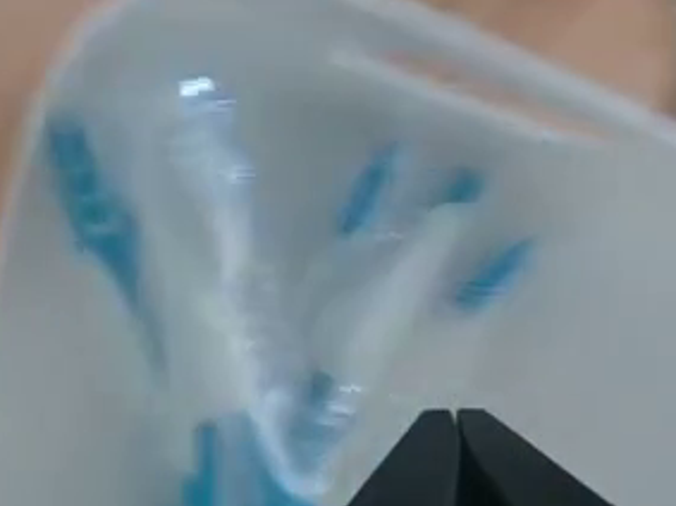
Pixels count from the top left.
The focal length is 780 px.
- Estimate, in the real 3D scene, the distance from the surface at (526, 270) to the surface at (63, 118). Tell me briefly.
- The estimated distance from the surface at (63, 118) to the surface at (526, 270) is 12.8 centimetres.
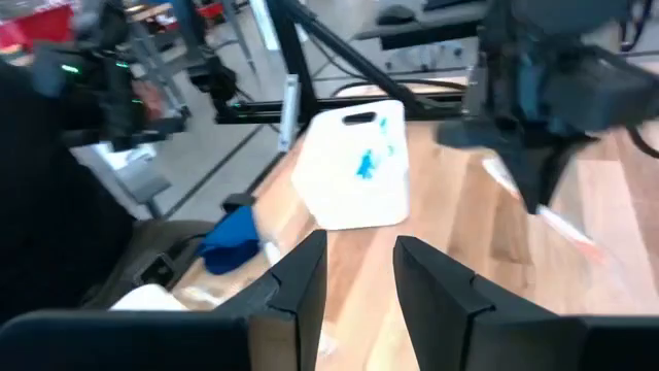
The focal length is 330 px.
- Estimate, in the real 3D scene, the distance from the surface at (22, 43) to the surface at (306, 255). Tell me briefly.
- The estimated distance from the surface at (306, 255) to the surface at (22, 43) is 305.1 centimetres.
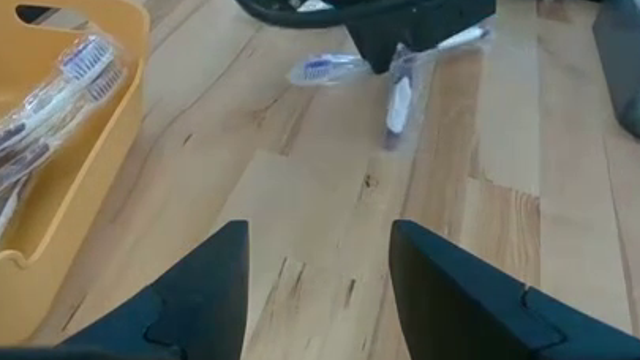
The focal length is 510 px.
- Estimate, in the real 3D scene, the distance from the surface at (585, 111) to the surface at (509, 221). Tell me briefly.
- The estimated distance from the surface at (509, 221) to the surface at (585, 111) is 13.9 centimetres.
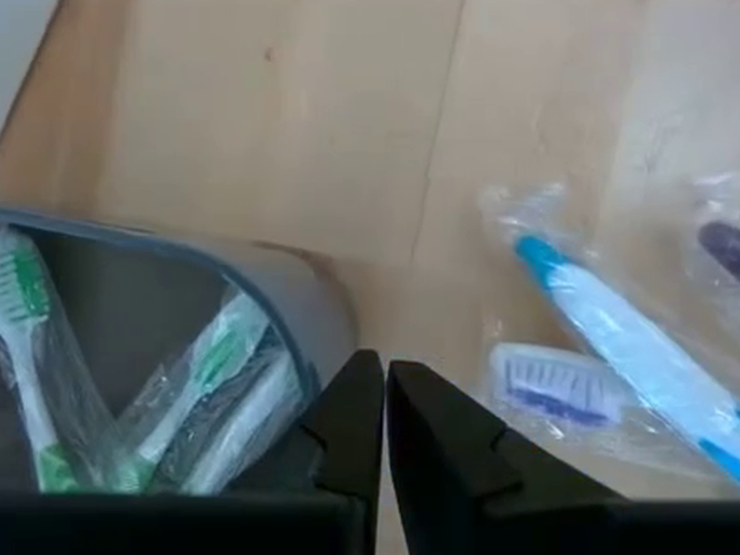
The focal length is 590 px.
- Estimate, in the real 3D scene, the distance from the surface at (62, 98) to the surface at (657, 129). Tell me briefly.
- The estimated distance from the surface at (657, 129) to the surface at (62, 98) is 16.5 centimetres.
